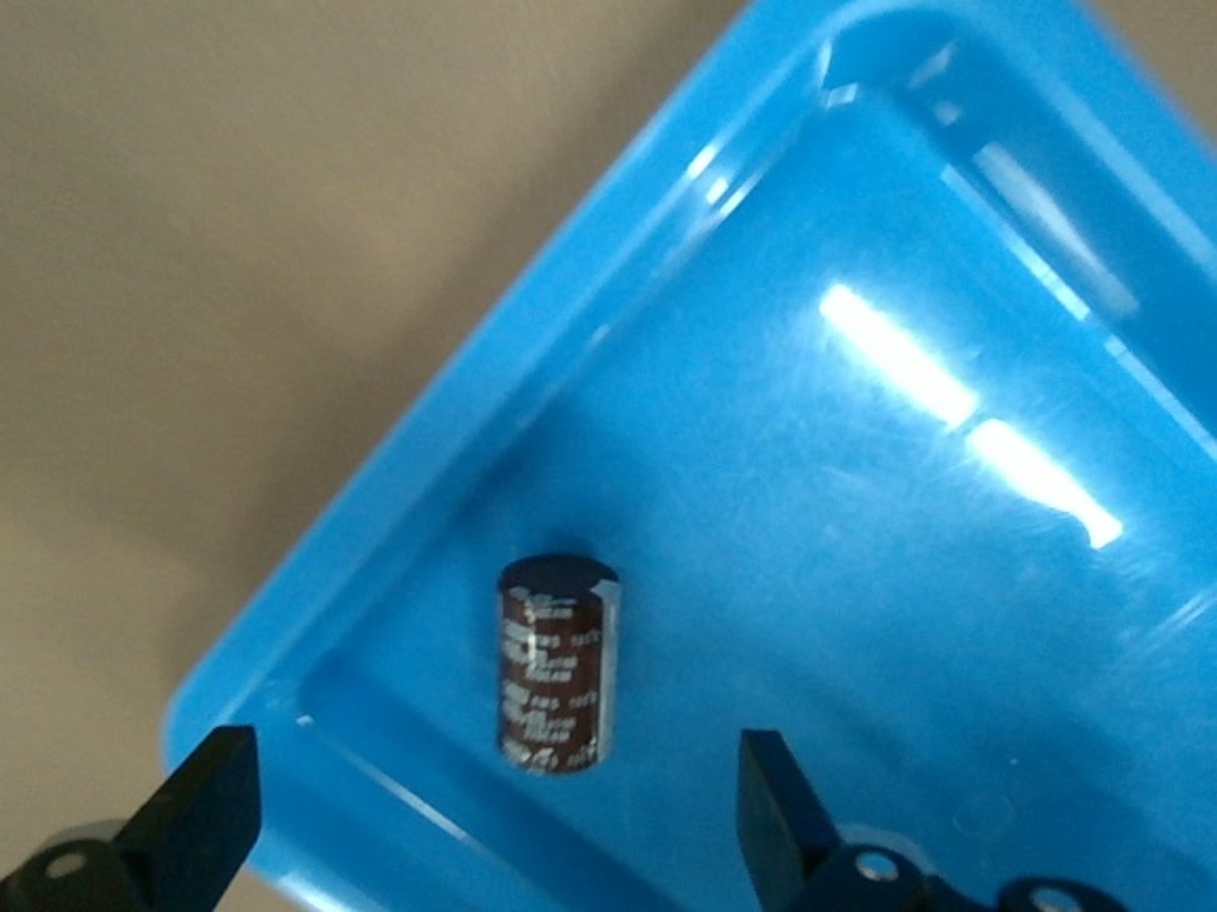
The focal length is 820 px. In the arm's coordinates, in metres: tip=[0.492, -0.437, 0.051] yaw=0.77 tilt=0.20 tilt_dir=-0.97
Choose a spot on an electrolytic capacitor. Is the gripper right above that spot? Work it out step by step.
Electrolytic capacitor: pixel (559, 662)
Spot straight below the gripper: (509, 701)
Error right in the picture: about 0.012 m
Error up in the picture: about 0.011 m
Picture right, in the arm's axes = (cos(yaw), sin(yaw)) = (cos(0.77), sin(0.77)) = (0.718, 0.696)
Picture up, in the arm's axes = (-sin(yaw), cos(yaw)) = (-0.696, 0.718)
Move = error right * picture right + error up * picture up = 0.012 * (0.718, 0.696) + 0.011 * (-0.696, 0.718) = (0.001, 0.016) m
Goal = tip + move = (0.492, -0.437) + (0.001, 0.016) = (0.493, -0.421) m
Distance to move = sqrt(0.001^2 + 0.016^2) = 0.016 m
Lined up (within 0.02 m)? 0.016 < 0.02, so yes
